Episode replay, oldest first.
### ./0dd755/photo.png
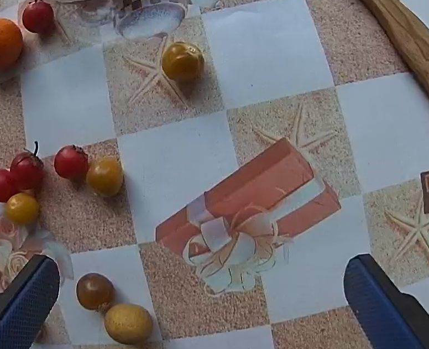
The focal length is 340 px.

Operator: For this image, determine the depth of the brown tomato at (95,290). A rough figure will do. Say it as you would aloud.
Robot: Seven inches
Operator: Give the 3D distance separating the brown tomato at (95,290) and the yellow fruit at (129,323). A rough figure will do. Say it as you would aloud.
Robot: One inch
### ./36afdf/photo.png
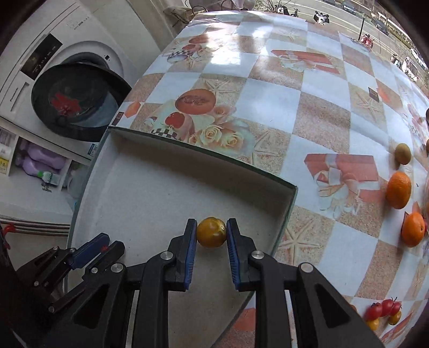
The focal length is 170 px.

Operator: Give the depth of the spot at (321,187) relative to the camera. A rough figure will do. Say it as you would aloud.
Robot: Five inches
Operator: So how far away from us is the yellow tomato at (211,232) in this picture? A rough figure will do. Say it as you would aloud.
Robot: Four inches
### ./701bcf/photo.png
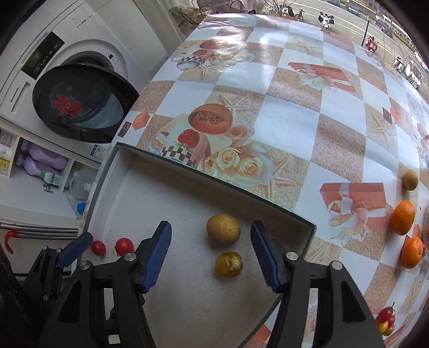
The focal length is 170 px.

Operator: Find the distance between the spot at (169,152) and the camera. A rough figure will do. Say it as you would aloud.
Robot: Seven inches
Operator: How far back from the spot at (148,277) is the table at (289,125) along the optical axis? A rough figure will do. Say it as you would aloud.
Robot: Three inches
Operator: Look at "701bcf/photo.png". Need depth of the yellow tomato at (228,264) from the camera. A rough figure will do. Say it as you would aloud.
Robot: Five inches
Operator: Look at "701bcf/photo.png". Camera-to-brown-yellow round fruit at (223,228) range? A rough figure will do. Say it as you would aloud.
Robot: Five inches
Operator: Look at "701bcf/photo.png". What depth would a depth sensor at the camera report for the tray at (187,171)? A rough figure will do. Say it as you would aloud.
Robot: Five inches
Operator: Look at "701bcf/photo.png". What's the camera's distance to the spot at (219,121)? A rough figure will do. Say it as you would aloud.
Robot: Seven inches
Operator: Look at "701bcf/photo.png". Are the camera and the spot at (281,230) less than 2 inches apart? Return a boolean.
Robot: False
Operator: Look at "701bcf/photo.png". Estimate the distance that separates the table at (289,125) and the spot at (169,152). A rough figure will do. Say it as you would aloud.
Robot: Five inches
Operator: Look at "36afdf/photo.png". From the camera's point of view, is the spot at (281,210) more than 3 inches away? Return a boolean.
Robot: True
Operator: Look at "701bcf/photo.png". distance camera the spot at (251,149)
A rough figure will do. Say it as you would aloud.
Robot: Six inches
